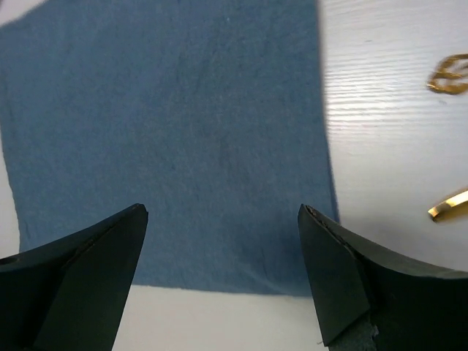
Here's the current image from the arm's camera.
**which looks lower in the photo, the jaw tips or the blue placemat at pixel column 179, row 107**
the jaw tips

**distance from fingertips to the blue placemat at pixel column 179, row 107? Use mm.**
179 millimeters

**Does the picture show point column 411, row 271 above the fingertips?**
no

